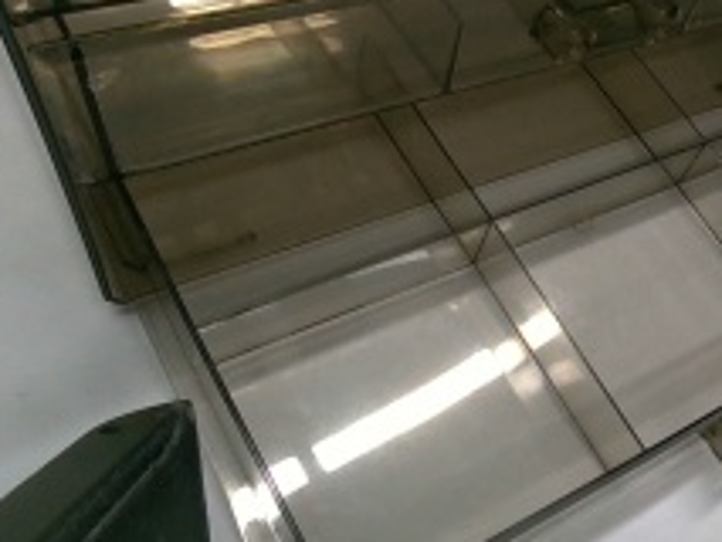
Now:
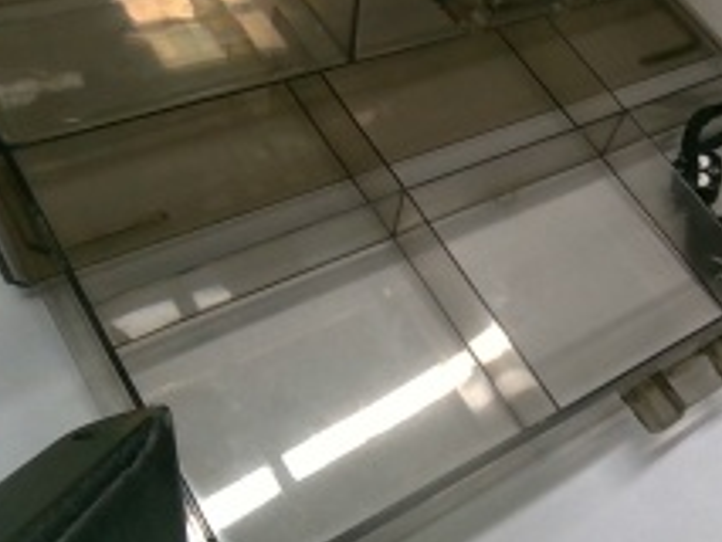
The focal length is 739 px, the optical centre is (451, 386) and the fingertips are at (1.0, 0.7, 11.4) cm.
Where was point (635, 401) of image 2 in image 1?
[713, 438]
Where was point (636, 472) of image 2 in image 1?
[710, 506]
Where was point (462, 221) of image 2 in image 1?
[541, 248]
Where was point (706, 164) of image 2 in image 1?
out of view
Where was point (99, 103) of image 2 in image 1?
[208, 133]
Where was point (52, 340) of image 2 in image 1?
[147, 356]
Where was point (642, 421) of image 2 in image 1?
[720, 459]
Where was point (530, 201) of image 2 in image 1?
[607, 229]
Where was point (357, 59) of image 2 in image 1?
[452, 90]
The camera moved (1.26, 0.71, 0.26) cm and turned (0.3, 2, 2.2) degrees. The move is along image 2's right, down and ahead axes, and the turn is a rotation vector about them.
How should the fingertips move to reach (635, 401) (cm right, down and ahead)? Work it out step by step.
Match in image 1: (713, 438)
Lens distortion: small
Corrected for the turn = (713, 438) rotated by (-0.3, -2, -2.2) degrees = (686, 432)
Parallax in x = 686 - 635 = 51 px
Pixels from centre = 686 - 451 = 235 px
Depth = (focal length * move right - pixels from centre * move ahead) / parallax = (739 * 1.26 - 235 * 0.26) / 51 = (931.14 - 61.1) / 51 = 870.04 / 51 = 17.1 cm
Right of the camera = (x - centre x) * depth / focal length = (635 - 451) * 17.1 / 739 = 4.3 cm
Down from the camera = (y - centre y) * depth / focal length = (401 - 386) * 17.1 / 739 = 0.3 cm
Offset = (right, down, depth) - fingertips = (4.3, 0.3, 17.1) - (1.0, 0.7, 11.4) = (3.3, -0.4, 5.7) cm
Is that point where the fingertips would close? no
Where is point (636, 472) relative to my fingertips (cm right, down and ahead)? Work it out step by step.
Match in image 1: (710, 506)
Lens distortion: small
Corrected for the turn = (710, 506) rotated by (-0.3, -2, -2.2) degrees = (686, 499)
Parallax in x = 686 - 636 = 50 px
Pixels from centre = 686 - 451 = 235 px
Depth = (focal length * move right - pixels from centre * move ahead) / parallax = (739 * 1.26 - 235 * 0.26) / 50 = (931.14 - 61.1) / 50 = 870.04 / 50 = 17.4 cm
Right of the camera = (x - centre x) * depth / focal length = (636 - 451) * 17.4 / 739 = 4.4 cm
Down from the camera = (y - centre y) * depth / focal length = (472 - 386) * 17.4 / 739 = 2.0 cm
Offset = (right, down, depth) - fingertips = (4.4, 2.0, 17.4) - (1.0, 0.7, 11.4) = (3.4, 1.3, 6.0) cm
Is that point where the fingertips would close? no
